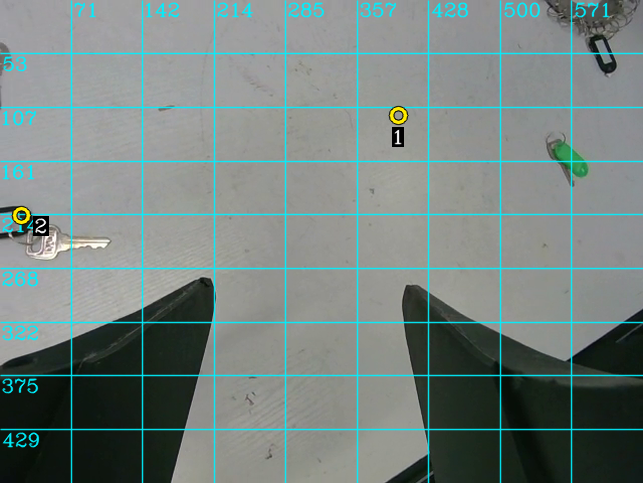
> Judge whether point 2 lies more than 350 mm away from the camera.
No
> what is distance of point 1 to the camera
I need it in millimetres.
374
